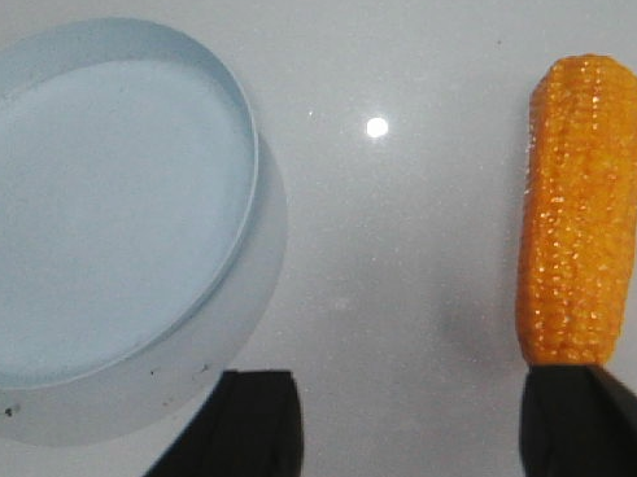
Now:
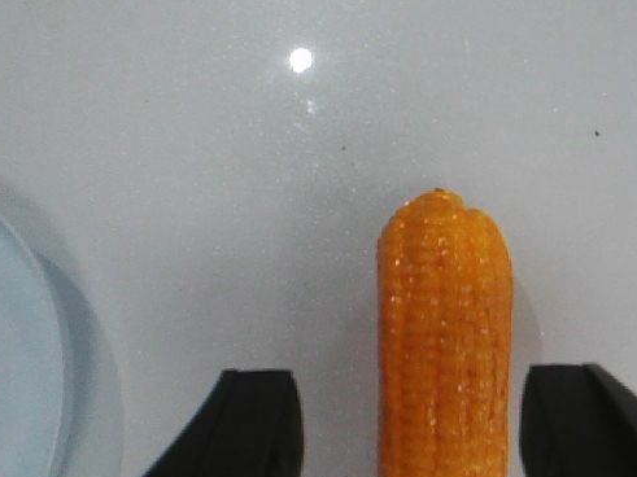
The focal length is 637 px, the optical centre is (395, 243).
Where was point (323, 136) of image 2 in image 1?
[482, 30]
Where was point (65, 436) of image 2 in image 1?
[242, 234]
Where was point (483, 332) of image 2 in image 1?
[624, 148]
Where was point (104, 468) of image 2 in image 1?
[270, 264]
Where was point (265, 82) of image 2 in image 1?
out of view
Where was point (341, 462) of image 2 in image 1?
[474, 279]
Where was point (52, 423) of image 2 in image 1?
[231, 226]
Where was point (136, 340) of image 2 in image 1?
[308, 170]
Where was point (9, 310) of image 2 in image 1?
[207, 139]
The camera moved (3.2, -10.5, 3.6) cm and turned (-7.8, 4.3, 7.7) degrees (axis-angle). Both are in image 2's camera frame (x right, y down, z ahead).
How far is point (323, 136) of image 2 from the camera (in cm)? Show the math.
Match in image 1: (482, 30)
Lens distortion: small
With the camera's turn undone = (482, 30) rotated by (7.8, -4.3, -7.7) degrees = (401, -77)
Shift in y = -77 - 136 = -213 px
Pixels from centre = -77 - 243 = -320 px
Depth = (focal length * move down - pixels from centre * move ahead) / shift = (637 * (-10.5) - (-320) * 3.6) / (-213) = (-6688.5 - (-1152)) / (-213) = -5536.5 / (-213) = 26.0 cm
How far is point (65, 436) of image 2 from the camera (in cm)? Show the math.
Match in image 1: (242, 234)
Lens distortion: small
With the camera's turn undone = (242, 234) rotated by (7.8, -4.3, -7.7) degrees = (183, 170)
Shift in y = 170 - 436 = -266 px
Pixels from centre = 170 - 243 = -73 px
Depth = (focal length * move down - pixels from centre * move ahead) / shift = (637 * (-10.5) - (-73) * 3.6) / (-266) = (-6688.5 - (-262.8)) / (-266) = -6425.7 / (-266) = 24.2 cm
